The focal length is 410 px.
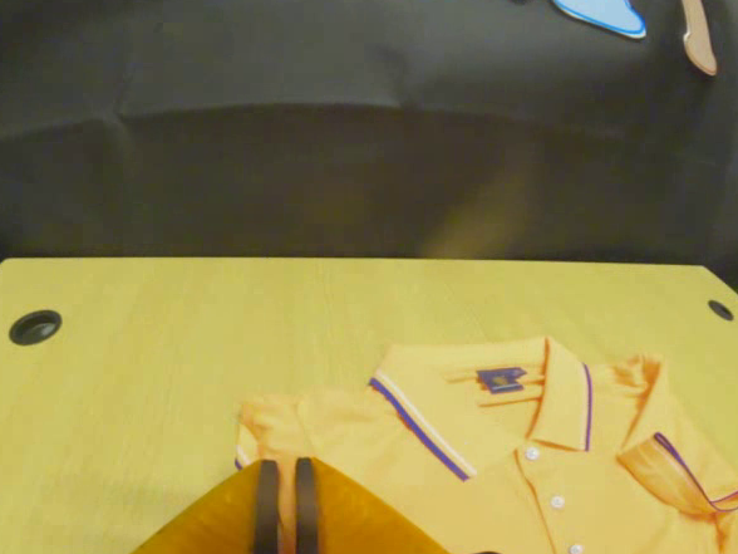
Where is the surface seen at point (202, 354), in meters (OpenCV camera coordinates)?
(-0.128, 0.070, 0.289)

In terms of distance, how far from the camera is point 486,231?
480 mm

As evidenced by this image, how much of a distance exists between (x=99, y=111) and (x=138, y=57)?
8.4cm

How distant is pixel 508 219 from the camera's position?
1.565ft

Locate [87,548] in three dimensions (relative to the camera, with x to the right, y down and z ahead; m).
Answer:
(-0.136, 0.166, 0.124)

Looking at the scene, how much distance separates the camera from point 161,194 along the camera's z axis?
397 mm

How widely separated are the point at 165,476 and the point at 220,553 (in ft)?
0.493

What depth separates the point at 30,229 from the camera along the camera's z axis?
1.247 ft

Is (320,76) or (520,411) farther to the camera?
(320,76)

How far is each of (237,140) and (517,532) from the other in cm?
44.7

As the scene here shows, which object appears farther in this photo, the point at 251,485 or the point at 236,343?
the point at 236,343

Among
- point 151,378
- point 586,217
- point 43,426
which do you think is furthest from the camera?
point 586,217

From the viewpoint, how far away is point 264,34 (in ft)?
1.110

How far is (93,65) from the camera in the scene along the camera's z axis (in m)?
0.312

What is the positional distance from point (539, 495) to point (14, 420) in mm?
356

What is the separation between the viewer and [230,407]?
0.246 metres

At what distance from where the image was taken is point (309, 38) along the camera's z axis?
34.8cm

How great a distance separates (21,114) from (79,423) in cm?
42.5

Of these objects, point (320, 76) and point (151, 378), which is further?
point (320, 76)

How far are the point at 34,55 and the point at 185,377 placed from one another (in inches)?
18.40

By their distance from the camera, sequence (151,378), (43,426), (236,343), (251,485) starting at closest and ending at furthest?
(251,485)
(43,426)
(151,378)
(236,343)

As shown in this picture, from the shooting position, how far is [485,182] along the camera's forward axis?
0.450 metres

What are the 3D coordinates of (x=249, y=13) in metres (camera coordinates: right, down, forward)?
(-0.107, -0.319, 0.325)
